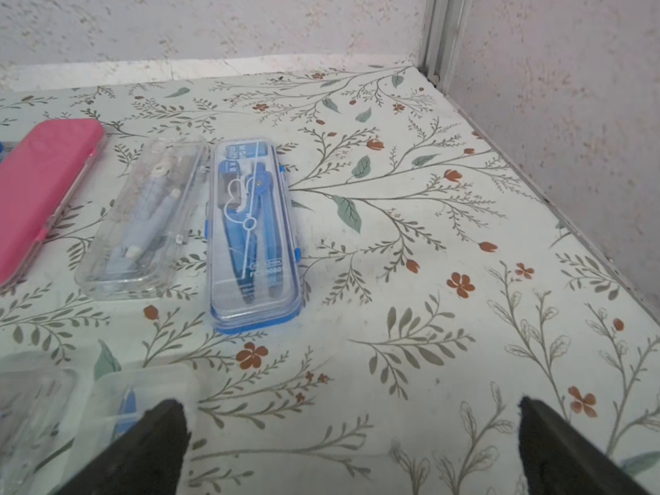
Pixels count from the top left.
Operator: Looking at this photo, what's the depth of pixel (x=125, y=331)?
Robot: 19.5 cm
Operator: what is distance of pixel (x=557, y=265) to the camera
Robot: 22.1 cm
Operator: Is the camera more than 50 cm away from pixel (x=570, y=293)? (yes/no)
Robot: No
